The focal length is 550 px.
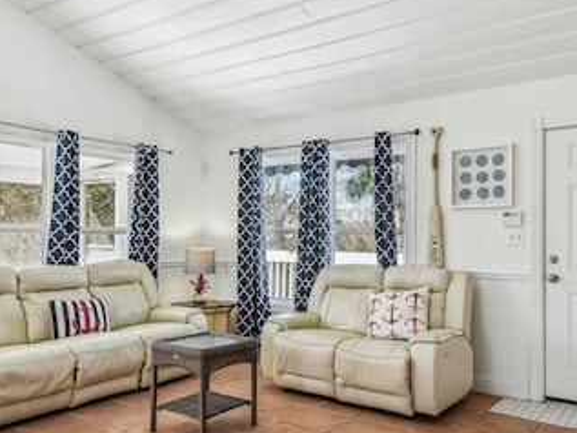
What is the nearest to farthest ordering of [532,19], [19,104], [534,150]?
[532,19] → [534,150] → [19,104]

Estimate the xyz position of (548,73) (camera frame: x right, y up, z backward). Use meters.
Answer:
(1.80, 0.98, -3.74)

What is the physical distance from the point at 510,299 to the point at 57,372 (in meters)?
3.13

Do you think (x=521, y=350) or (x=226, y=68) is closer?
(x=521, y=350)

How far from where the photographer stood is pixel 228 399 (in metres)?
3.43

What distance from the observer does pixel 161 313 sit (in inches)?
183

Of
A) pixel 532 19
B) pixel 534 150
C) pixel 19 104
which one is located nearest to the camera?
pixel 532 19

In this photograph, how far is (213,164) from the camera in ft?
19.3

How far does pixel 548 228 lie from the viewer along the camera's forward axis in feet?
12.4

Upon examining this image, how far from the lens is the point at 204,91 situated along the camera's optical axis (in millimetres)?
5096

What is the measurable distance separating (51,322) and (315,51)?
2740mm

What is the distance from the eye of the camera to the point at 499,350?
393 cm

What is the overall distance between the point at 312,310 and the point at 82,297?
181cm

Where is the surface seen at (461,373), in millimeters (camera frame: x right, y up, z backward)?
(1175, -1068, -3605)

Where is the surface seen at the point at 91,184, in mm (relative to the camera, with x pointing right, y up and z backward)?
(-1792, 281, -5176)

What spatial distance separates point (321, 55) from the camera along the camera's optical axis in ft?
13.4

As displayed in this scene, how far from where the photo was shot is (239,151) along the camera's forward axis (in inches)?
219

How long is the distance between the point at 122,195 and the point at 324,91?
2.21 metres

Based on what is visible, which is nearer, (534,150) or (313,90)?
(534,150)

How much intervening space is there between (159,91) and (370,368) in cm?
331

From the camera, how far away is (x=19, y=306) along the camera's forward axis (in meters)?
4.01

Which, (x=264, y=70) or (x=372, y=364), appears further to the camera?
(x=264, y=70)

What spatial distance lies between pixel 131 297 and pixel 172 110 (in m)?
2.01
